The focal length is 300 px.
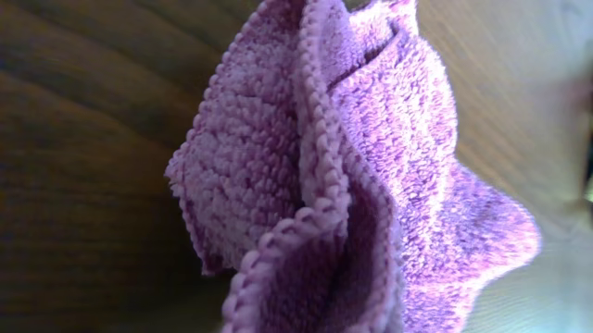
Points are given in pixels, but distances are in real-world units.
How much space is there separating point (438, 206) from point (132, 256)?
4.75 inches

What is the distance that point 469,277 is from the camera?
129mm

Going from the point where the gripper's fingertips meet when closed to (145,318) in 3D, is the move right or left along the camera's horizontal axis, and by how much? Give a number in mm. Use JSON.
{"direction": "left", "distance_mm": 40}

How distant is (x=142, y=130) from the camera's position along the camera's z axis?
0.076 m

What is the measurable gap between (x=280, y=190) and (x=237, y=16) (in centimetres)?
5.6

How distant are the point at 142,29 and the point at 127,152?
0.031 metres

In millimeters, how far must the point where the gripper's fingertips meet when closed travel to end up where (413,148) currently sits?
84

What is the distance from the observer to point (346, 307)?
61 mm

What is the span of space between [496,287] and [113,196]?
29.8cm

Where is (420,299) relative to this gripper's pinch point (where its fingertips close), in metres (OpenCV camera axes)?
(0.051, 0.020, 0.027)

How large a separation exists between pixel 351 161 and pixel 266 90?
29mm

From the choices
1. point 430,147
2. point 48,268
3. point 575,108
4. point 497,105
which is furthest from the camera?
point 575,108

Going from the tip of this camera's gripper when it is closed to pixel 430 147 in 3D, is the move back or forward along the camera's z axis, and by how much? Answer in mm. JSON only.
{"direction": "forward", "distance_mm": 54}

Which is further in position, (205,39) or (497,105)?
(497,105)

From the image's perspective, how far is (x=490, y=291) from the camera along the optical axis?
246 mm

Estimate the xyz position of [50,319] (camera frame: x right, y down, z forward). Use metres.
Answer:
(-0.056, 0.034, 0.067)

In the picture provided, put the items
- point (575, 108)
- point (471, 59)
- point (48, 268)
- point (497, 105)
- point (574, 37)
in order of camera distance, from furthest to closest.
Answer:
point (575, 108)
point (574, 37)
point (497, 105)
point (471, 59)
point (48, 268)

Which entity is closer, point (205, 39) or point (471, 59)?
point (205, 39)

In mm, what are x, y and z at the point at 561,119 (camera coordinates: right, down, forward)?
(321, -58, 363)

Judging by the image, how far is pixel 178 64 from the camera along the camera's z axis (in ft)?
0.264

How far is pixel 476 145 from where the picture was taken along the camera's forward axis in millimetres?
209

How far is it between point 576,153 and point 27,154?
59.3 centimetres

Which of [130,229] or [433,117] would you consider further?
[433,117]

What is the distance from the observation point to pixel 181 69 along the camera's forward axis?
8.1 centimetres

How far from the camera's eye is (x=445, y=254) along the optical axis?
12.8cm

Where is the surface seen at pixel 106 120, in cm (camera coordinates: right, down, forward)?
(-4.6, -1.1, 7.1)

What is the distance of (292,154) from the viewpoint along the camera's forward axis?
7.4 cm
